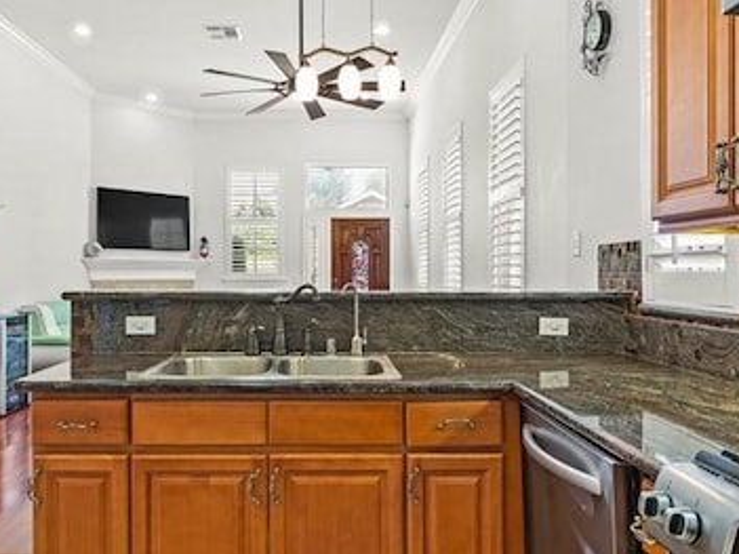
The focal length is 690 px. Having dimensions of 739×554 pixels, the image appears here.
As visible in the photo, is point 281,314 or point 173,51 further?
point 173,51

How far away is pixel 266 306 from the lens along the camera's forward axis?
2.63m

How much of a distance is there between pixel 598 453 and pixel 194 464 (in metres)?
1.13

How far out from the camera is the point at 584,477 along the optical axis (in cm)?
153

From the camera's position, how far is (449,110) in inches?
249

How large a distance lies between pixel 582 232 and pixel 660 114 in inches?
50.6

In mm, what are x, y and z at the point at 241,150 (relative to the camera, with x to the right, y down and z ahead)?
(-1724, -1682, 9077)

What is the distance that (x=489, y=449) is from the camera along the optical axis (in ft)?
6.78

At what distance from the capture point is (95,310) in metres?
2.56

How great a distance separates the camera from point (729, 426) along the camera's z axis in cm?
149

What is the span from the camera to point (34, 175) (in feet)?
21.6

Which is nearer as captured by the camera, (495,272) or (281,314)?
(281,314)

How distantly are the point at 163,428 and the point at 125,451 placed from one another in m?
0.13

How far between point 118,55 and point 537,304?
564 centimetres

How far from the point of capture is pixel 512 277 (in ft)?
14.0

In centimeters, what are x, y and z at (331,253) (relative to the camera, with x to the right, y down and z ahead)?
(-52, -31, 918)

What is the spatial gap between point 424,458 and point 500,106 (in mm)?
3020

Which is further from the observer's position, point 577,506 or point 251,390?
point 251,390

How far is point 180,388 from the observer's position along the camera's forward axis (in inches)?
77.8

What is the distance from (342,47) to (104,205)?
342 centimetres

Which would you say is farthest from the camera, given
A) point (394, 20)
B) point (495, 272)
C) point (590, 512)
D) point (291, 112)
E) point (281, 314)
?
point (291, 112)

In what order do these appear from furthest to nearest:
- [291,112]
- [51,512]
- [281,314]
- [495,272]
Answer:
1. [291,112]
2. [495,272]
3. [281,314]
4. [51,512]

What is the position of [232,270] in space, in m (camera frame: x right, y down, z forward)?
(-1.83, -0.08, 9.03)
